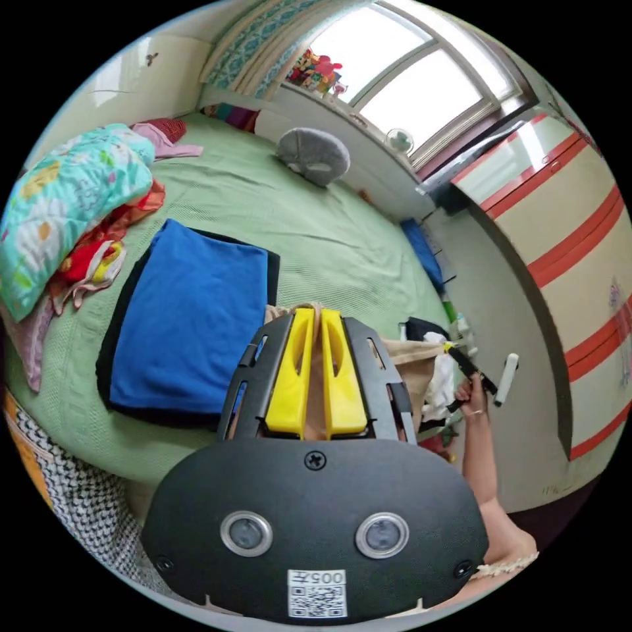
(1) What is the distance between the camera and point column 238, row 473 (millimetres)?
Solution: 41 mm
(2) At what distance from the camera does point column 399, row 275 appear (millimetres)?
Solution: 984 mm
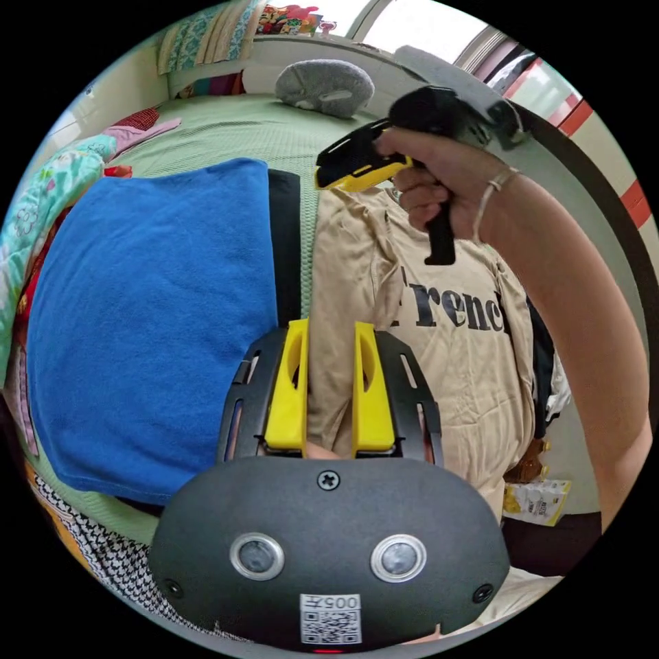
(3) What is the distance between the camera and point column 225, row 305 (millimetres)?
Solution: 125 mm
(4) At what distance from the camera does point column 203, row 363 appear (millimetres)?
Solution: 109 mm
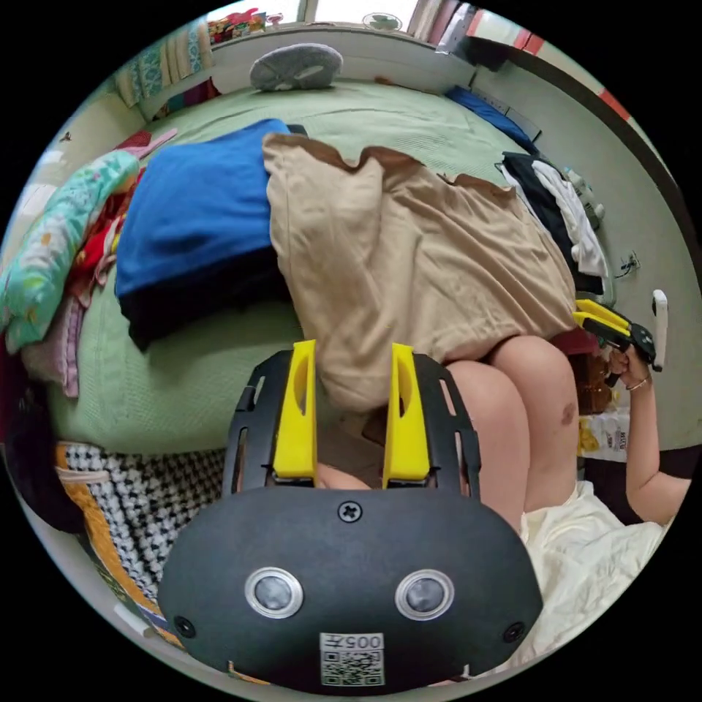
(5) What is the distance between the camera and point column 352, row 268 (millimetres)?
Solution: 193 mm
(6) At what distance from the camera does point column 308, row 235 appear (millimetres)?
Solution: 172 mm
